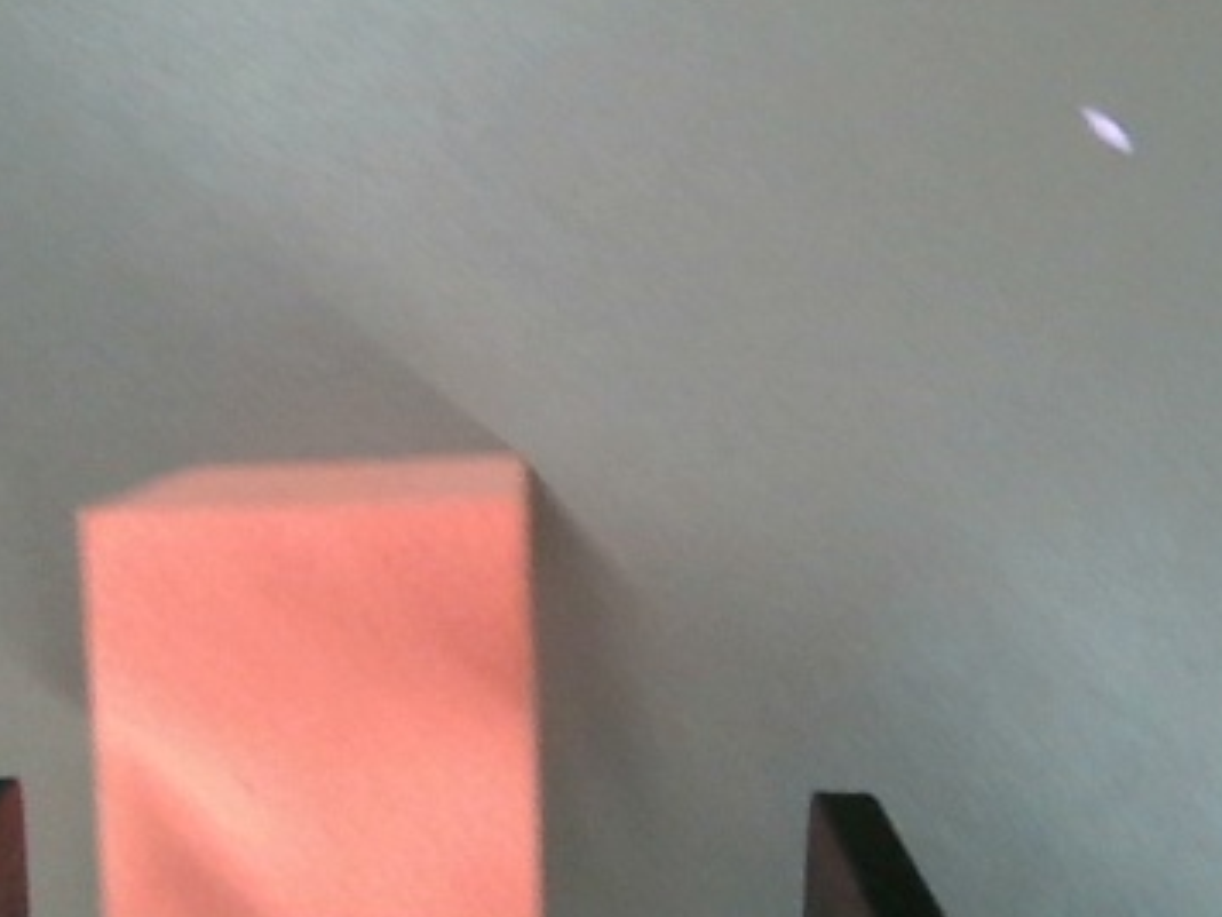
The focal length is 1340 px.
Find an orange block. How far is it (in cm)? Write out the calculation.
Pixel: (310, 657)
Opposite edges: (94, 716), (533, 698)
Apparent size = sqrt((533 - 94)**2 + (716 - 698)**2) = 439 px
True size ~ 5.9 cm
Depth = focal length * true size / apparent size = 1340 * 5.9 / 439 = 18.0 cm
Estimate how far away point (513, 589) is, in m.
0.176
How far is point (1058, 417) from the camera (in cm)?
23.5
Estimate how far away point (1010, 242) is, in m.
0.234
